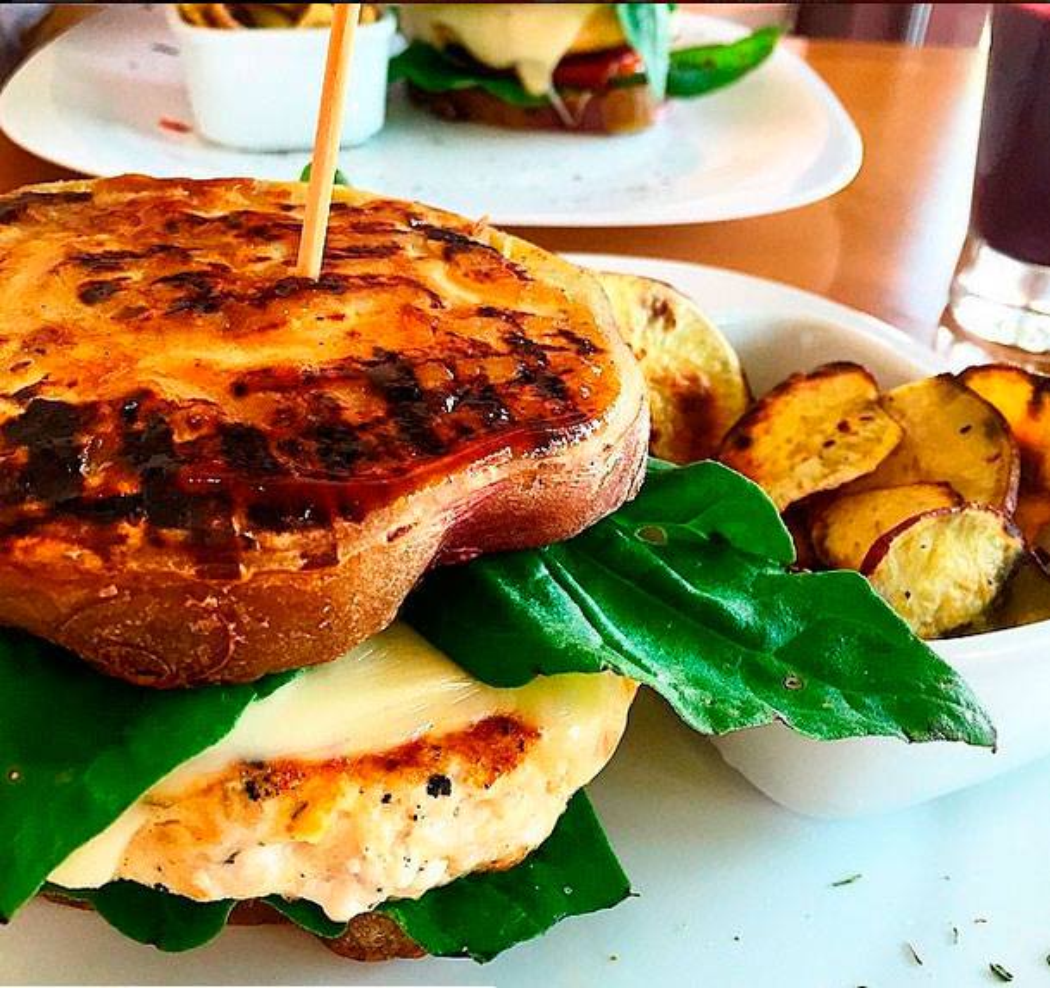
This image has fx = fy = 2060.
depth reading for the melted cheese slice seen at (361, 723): 0.327 meters.
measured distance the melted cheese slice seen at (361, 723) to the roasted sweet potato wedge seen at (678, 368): 0.130 meters.
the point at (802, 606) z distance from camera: 0.357 meters.
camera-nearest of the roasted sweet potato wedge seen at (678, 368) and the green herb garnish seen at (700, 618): The green herb garnish.
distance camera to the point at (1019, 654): 0.357 meters.
